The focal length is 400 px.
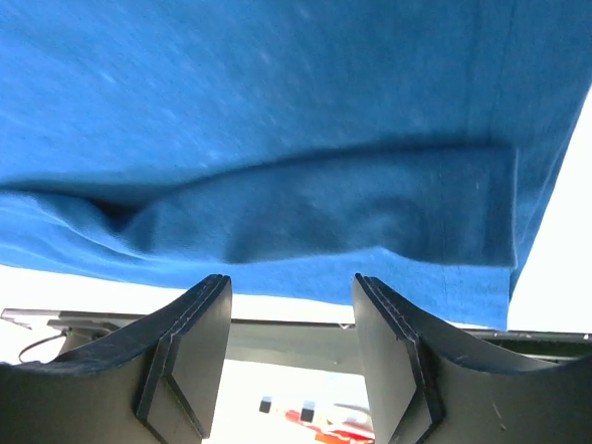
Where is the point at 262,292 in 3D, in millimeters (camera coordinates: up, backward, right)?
(-43, -238, -20)

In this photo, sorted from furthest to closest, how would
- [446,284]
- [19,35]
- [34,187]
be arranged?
[34,187] → [446,284] → [19,35]

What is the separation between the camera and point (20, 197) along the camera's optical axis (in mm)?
208

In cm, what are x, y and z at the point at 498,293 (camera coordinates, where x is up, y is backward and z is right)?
(-3.1, -16.9, 8.7)

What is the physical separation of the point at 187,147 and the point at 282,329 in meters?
0.226

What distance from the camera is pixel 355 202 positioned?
5.27 inches

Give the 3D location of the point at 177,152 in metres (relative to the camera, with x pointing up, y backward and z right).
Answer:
(0.027, -0.153, -0.046)

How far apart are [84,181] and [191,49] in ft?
0.366

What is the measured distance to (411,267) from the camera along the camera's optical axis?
171 mm

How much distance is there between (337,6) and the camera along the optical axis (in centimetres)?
9.0

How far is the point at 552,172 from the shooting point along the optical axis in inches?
4.60

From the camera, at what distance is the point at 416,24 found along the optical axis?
8.9cm

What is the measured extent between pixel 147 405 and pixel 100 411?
0.017 metres

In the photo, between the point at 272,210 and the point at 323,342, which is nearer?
the point at 272,210

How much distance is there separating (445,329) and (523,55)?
0.064 meters

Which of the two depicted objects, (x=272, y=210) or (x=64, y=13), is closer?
(x=64, y=13)

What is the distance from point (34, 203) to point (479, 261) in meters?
0.209

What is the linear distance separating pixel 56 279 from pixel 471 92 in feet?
1.302

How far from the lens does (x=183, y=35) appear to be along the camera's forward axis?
10.7 centimetres

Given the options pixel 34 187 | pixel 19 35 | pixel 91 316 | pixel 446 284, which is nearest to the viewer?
pixel 19 35

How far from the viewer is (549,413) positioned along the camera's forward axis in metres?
0.043

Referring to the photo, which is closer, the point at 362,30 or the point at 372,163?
the point at 362,30

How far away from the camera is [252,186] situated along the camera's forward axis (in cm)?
14.9
